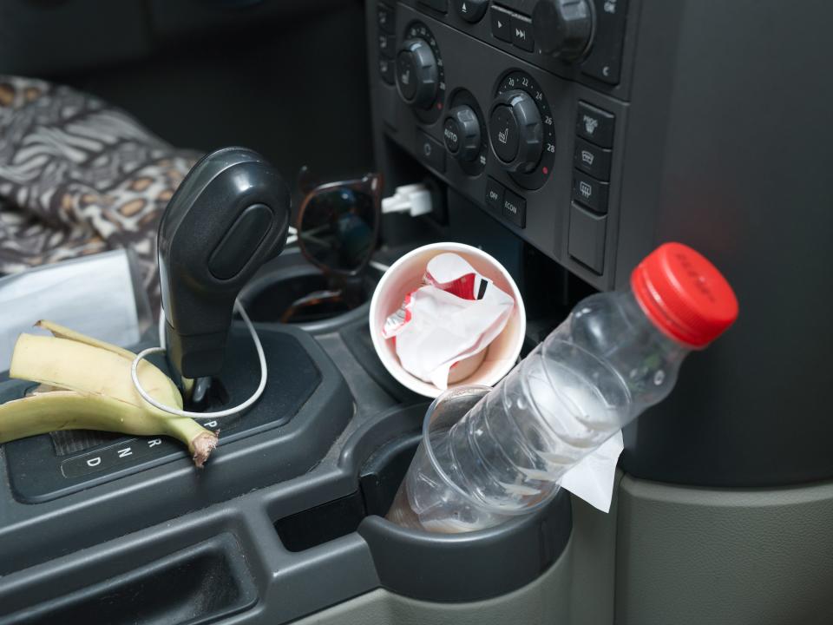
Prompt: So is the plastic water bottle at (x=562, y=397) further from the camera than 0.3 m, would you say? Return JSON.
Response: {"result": true}

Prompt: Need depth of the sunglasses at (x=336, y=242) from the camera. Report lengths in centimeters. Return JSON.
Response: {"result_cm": 84.1}

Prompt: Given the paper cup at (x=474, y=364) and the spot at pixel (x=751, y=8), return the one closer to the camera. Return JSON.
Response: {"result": "spot at pixel (x=751, y=8)"}

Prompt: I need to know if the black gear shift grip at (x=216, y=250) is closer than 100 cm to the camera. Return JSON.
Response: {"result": true}

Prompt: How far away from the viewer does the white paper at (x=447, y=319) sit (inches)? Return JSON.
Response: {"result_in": 27.8}

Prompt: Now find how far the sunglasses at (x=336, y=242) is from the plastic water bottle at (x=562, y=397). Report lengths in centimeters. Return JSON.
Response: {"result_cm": 26.9}

